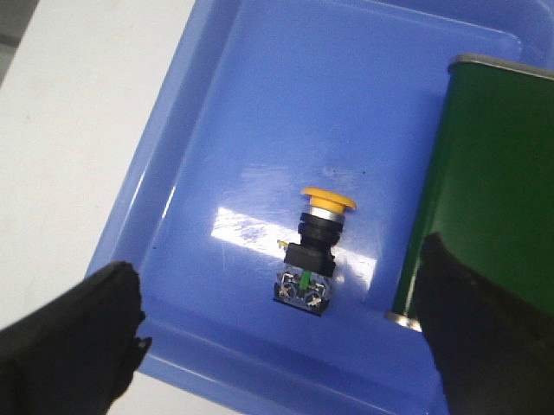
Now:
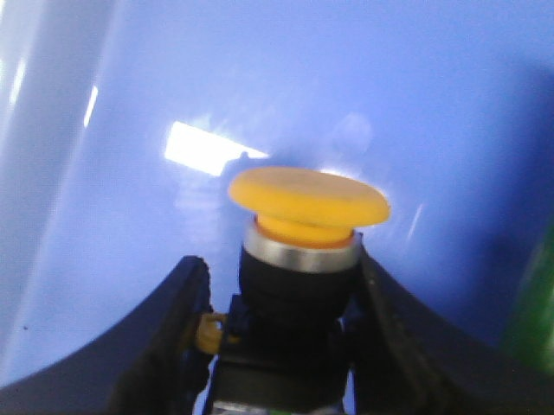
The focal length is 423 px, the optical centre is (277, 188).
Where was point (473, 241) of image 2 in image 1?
[415, 190]
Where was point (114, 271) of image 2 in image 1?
[205, 216]
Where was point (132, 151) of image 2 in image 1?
[217, 148]
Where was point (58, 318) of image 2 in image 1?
[172, 244]
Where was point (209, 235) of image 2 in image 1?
[259, 194]
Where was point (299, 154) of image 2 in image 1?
[311, 146]
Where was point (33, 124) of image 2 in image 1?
[170, 129]
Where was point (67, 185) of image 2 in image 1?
[182, 167]
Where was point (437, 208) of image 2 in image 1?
[392, 172]
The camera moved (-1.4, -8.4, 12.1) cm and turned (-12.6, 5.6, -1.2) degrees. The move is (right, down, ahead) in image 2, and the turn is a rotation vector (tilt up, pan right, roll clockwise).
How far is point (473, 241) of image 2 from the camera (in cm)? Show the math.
Match in image 1: (415, 190)
Lens distortion: small
With the camera's turn undone = (415, 190) rotated by (12.6, -5.6, 1.2) degrees = (374, 99)
Disparity in y = 99 - 241 = -142 px
Pixels from centre = 99 - 188 = -89 px
Depth = (focal length × move down - pixels from centre × move ahead) / disparity = (423 × (-8.4) - (-89) × 12.1) / (-142) = (-3553.2 - (-1076.9)) / (-142) = -2476.3 / (-142) = 17.4 cm
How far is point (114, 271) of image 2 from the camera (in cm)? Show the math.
Match in image 1: (205, 216)
Lens distortion: small
With the camera's turn undone = (205, 216) rotated by (12.6, -5.6, 1.2) degrees = (161, 120)
Disparity in y = 120 - 271 = -151 px
Pixels from centre = 120 - 188 = -68 px
Depth = (focal length × move down - pixels from centre × move ahead) / disparity = (423 × (-8.4) - (-68) × 12.1) / (-151) = (-3553.2 - (-822.8)) / (-151) = -2730.4 / (-151) = 18.1 cm
